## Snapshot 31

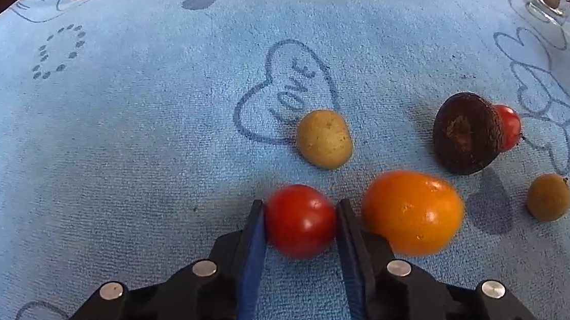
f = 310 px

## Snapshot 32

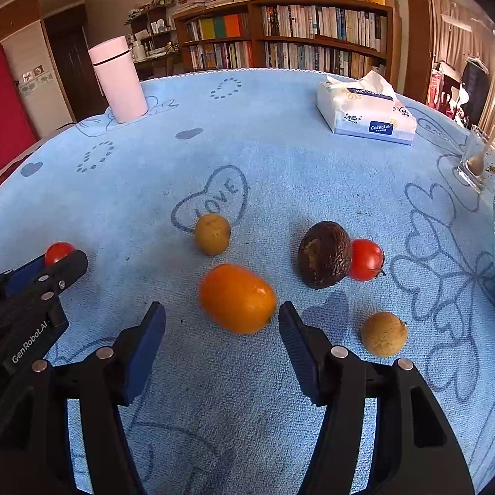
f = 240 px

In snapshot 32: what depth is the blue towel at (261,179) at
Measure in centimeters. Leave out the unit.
20
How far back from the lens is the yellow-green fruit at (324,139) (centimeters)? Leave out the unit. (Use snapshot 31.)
14
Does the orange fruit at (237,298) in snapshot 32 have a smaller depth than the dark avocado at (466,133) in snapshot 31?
yes
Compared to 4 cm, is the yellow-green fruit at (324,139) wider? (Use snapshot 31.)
no
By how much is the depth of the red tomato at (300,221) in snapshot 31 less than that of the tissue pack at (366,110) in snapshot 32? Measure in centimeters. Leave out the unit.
10
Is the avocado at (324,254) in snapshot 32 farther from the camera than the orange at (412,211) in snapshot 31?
yes
